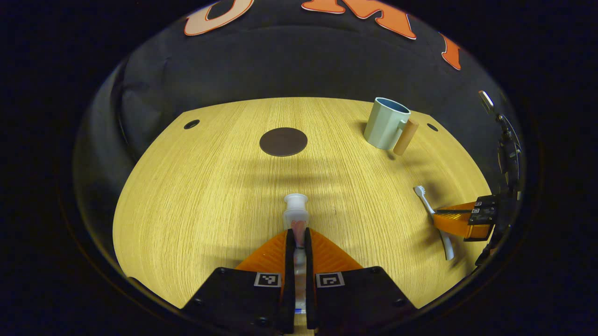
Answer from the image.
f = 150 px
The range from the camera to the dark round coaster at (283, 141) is 303 mm.
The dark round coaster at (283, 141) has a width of 101 mm.
